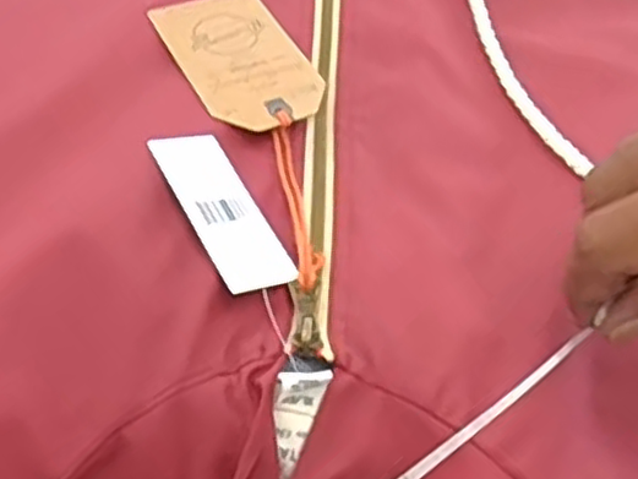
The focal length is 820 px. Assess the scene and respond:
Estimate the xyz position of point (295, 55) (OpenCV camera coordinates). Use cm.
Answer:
(-1.2, -8.9, 40.2)

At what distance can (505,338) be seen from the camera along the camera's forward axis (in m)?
0.325

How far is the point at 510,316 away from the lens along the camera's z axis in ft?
1.092

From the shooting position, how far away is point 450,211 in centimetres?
36.7

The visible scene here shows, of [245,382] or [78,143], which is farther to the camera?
[78,143]

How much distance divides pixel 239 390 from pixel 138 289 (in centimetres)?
5.4

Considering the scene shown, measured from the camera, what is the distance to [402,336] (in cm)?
31.6

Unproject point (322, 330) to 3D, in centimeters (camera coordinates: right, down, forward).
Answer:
(0.1, 3.4, 30.9)

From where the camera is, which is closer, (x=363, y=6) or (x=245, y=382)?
(x=245, y=382)

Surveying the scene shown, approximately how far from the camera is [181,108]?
0.369 meters

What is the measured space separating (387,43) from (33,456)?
0.273 meters

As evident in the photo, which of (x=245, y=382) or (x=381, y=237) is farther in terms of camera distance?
(x=381, y=237)

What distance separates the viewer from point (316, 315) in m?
0.311

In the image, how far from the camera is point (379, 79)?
417 mm

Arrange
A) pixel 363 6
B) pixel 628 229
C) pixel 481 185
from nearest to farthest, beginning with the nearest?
pixel 628 229 → pixel 481 185 → pixel 363 6

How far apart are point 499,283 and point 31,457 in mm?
195

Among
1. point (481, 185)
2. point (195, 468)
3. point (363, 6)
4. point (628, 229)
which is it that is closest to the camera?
point (628, 229)

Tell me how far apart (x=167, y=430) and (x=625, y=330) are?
6.36 inches

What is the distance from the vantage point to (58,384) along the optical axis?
0.284m

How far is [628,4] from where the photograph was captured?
1.665 ft

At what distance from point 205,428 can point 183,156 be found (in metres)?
0.119

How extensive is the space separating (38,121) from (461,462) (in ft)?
0.727

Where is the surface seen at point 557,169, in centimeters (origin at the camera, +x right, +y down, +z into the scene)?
(11.2, -3.3, 39.5)
